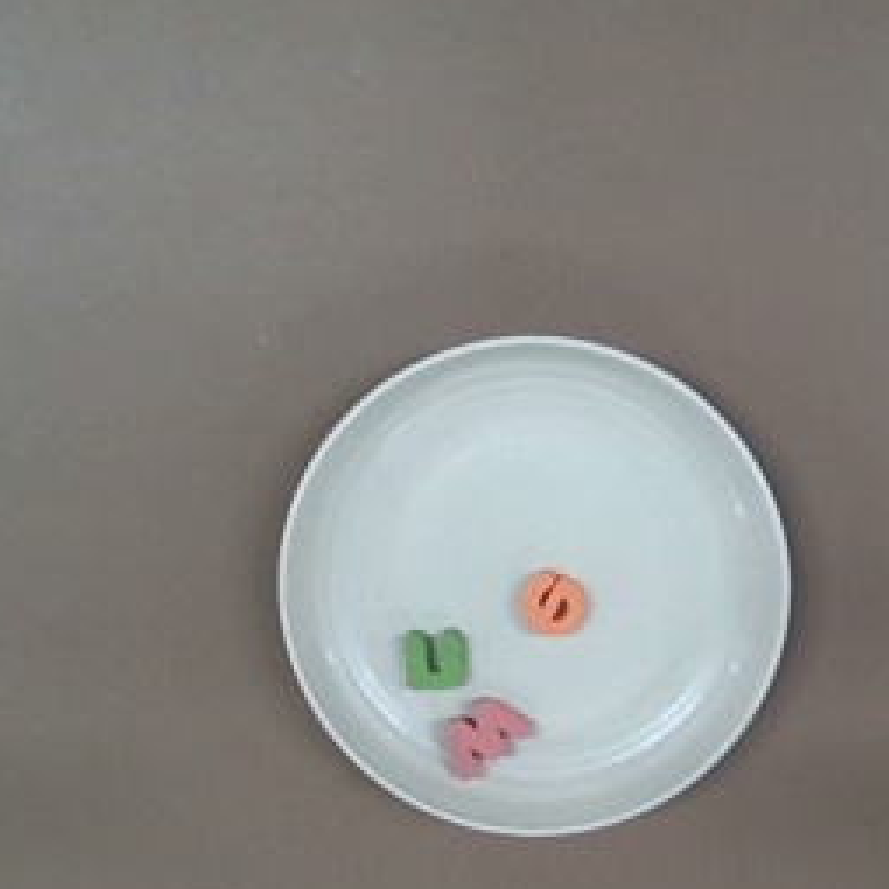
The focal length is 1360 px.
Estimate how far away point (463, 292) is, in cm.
52.6
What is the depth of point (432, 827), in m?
0.574
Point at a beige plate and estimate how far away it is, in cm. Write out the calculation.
Pixel: (624, 453)
Edges: (356, 406), (714, 765)
Span in pixels = sqrt((714 - 356)**2 + (765 - 406)**2) = 507 px
Physical span ~ 20.0 cm
Distance = focal length * physical span / span in pixels = 1360 * 20.0 / 507 = 53.6 cm
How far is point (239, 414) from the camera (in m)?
0.537
